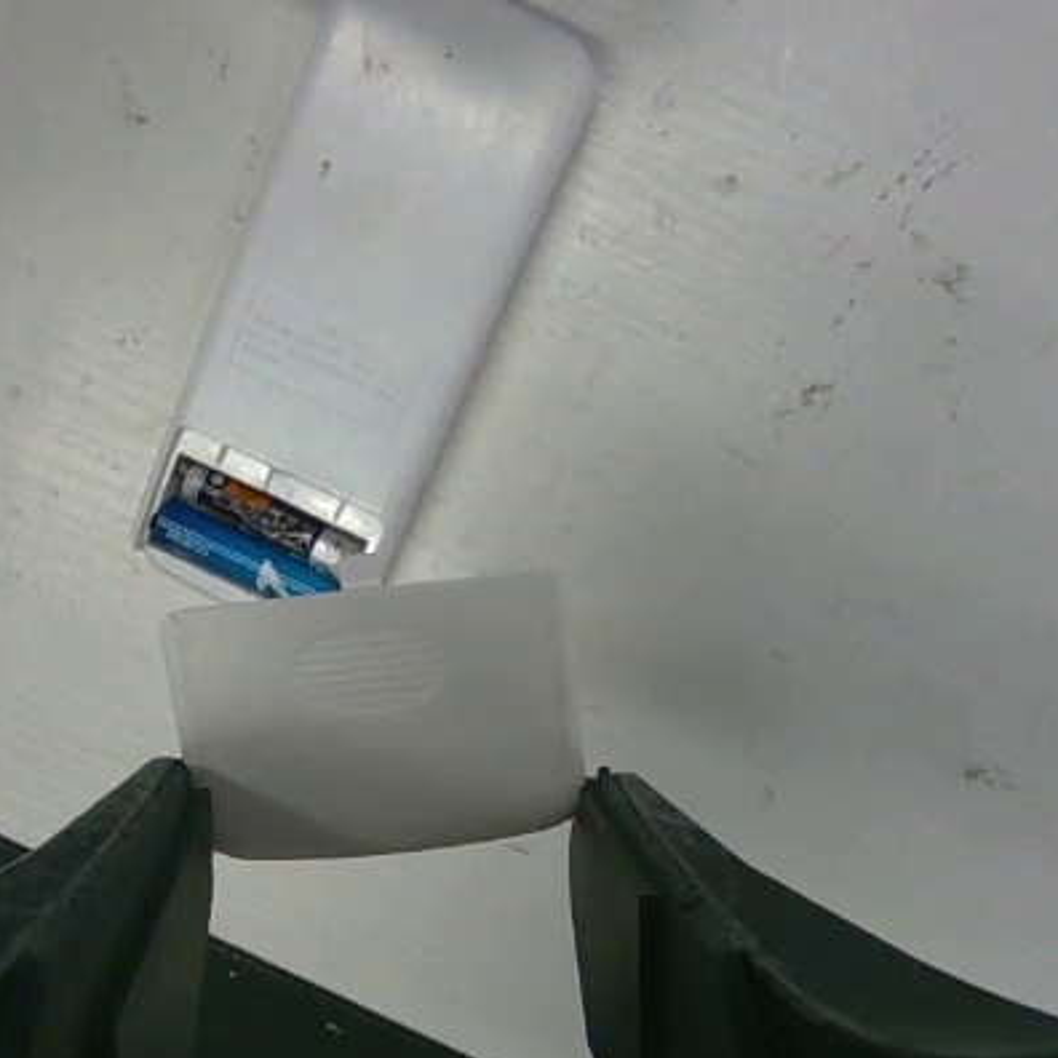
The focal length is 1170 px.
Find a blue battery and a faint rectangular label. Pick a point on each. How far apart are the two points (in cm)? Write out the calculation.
Blue battery: at (191, 533), depth ≈ 25.3 cm
Faint rectangular label: at (300, 348), depth ≈ 23.6 cm
Offset in the image plane ≈ 4.4 cm
Depth offset = 25.3 − 23.6 = 1.7 cm
Straight-line distance = √(offset in the image plane² + depth offset²) = √(4.4² + 1.7²) = 4.7 cm
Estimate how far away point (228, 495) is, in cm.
24.8
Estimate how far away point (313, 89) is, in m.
0.22
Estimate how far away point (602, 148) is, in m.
0.23
